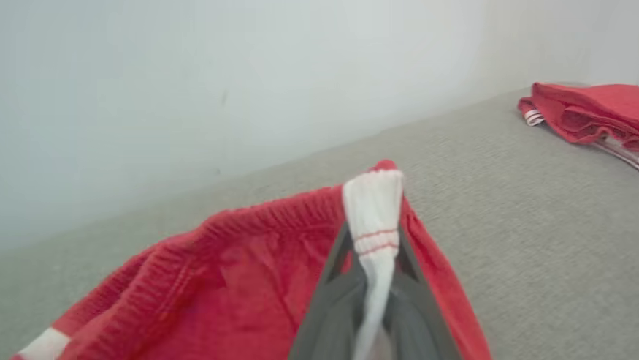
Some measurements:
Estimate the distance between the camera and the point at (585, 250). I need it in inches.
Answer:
8.1
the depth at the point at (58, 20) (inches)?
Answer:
13.6
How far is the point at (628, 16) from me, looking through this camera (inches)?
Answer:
31.0
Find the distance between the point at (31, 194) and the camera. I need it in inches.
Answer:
15.7
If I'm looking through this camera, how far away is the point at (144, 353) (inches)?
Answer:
6.6
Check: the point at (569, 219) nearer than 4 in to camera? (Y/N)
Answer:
N
